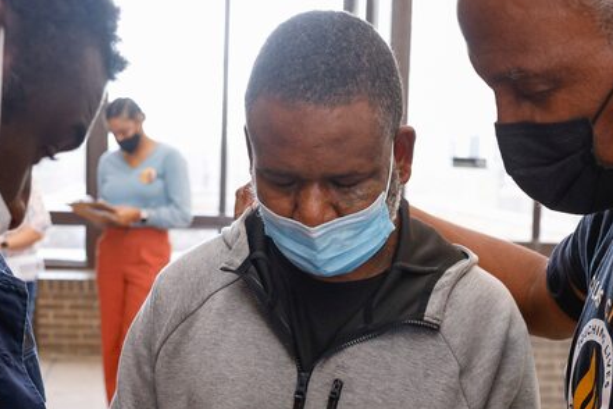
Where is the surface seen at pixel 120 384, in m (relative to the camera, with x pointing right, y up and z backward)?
(-0.32, -0.31, -1.25)

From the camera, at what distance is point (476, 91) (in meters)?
4.60

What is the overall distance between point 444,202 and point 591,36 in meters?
3.90

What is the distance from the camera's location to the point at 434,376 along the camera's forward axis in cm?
118

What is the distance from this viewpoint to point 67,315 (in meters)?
5.61

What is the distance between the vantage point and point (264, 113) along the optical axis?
125 centimetres

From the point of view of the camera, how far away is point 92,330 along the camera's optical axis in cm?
564

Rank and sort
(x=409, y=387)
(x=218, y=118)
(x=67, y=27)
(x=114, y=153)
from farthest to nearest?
(x=218, y=118)
(x=114, y=153)
(x=409, y=387)
(x=67, y=27)

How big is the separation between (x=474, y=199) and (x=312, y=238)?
3.81m

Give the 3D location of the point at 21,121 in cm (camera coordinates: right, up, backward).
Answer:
(-28, 8, -71)

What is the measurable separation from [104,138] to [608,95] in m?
4.87

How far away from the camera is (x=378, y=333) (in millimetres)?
1204

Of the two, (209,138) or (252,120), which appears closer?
(252,120)

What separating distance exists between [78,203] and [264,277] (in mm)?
2826

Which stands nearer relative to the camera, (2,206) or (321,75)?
(2,206)

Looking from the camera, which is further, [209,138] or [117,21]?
[209,138]

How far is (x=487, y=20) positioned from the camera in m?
1.06

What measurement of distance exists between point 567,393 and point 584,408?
98 mm

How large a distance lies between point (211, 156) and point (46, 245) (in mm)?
1631

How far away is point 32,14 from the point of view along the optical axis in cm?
67

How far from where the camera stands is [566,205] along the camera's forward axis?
1.17 metres

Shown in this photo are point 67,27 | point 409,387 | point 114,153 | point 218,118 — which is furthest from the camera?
point 218,118

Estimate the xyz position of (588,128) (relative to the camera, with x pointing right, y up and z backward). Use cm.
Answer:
(40, 11, -107)
